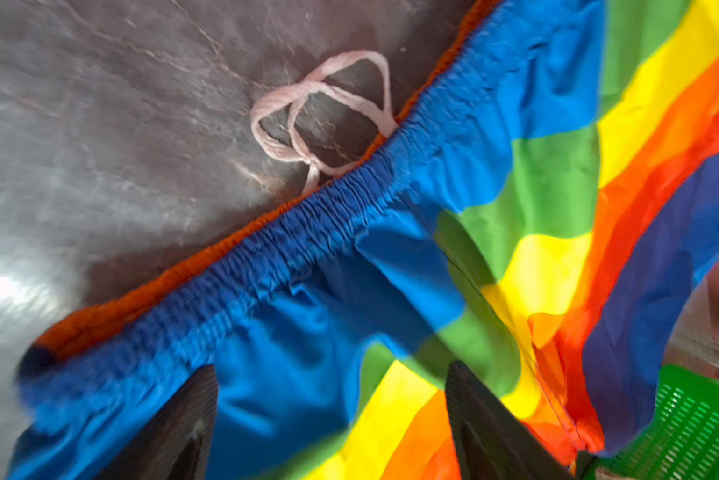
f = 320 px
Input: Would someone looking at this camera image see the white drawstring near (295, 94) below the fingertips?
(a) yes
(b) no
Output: b
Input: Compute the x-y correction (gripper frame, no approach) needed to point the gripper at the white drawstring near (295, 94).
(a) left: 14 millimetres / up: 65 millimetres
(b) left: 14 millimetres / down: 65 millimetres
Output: a
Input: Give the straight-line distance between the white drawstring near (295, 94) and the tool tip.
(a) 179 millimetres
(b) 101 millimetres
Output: b
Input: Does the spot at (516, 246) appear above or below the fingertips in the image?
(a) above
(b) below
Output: a
